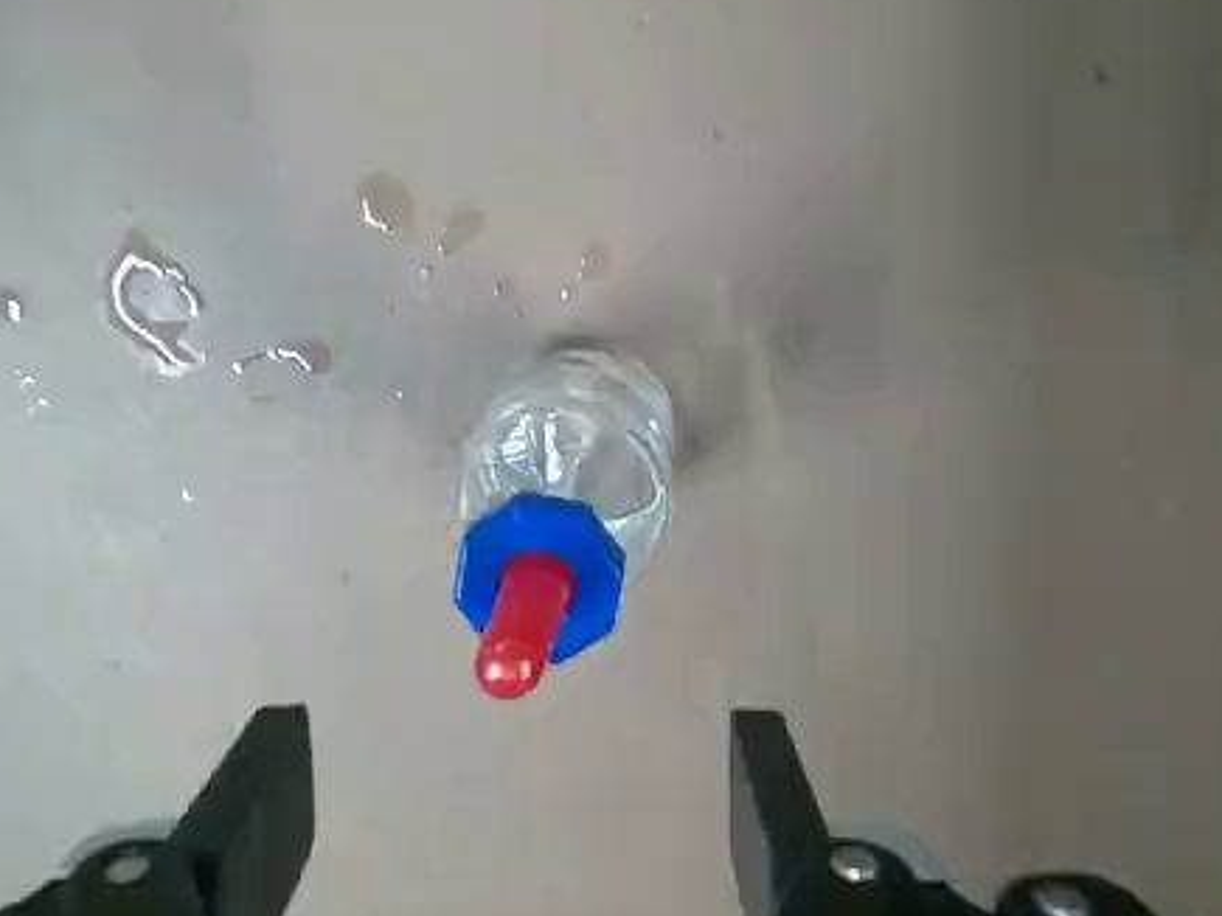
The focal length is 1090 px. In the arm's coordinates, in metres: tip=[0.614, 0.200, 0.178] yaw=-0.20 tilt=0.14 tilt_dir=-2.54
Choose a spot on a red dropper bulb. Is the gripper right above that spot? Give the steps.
Red dropper bulb: pixel (523, 630)
Going straight down, the gripper lands at: (577, 561)
Gap right in the picture ~ -0.007 m
Gap up in the picture ~ -0.005 m
Picture right, in the arm's axes = (cos(yaw), sin(yaw)) = (cos(-0.20), sin(-0.20)) = (0.980, -0.199)
Picture up, in the arm's axes = (-sin(yaw), cos(yaw)) = (0.199, 0.980)
Move = gap right * picture right + gap up * picture up = -0.007 * (0.980, -0.199) + (-0.005) * (0.199, 0.980) = (-0.008, -0.004) m
Target = tip + move = (0.614, 0.200) + (-0.008, -0.004) = (0.606, 0.196) m
Length of the move = sqrt((-0.008)**2 + (-0.004)**2) = 0.009 m
Lined up (within 0.02 m)? 0.009 < 0.02, so yes
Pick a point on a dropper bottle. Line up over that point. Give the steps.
Dropper bottle: pixel (568, 453)
Going straight down, the gripper lands at: (577, 561)
Gap right in the picture ~ -0.005 m
Gap up in the picture ~ 0.011 m
Picture right, in the arm's axes = (cos(yaw), sin(yaw)) = (cos(-0.20), sin(-0.20)) = (0.980, -0.199)
Picture up, in the arm's axes = (-sin(yaw), cos(yaw)) = (0.199, 0.980)
Move = gap right * picture right + gap up * picture up = -0.005 * (0.980, -0.199) + 0.011 * (0.199, 0.980) = (-0.003, 0.012) m
Target = tip + move = (0.614, 0.200) + (-0.003, 0.012) = (0.611, 0.212) m
Length of the move = sqrt((-0.003)**2 + 0.012**2) = 0.012 m
Already lined up (within 0.02 m)? 0.012 < 0.02, so yes
